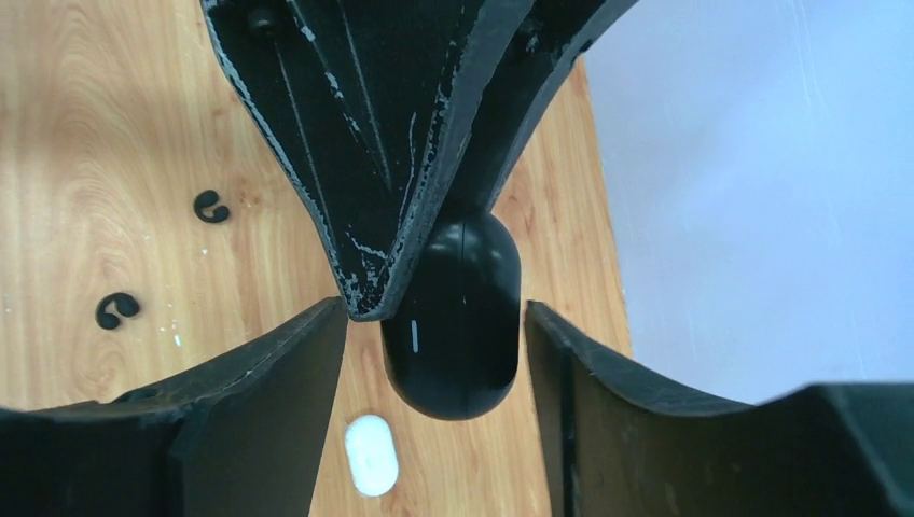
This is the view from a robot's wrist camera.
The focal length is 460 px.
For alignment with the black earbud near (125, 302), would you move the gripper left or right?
Left.

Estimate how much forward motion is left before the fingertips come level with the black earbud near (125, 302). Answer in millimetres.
Approximately 101 millimetres.

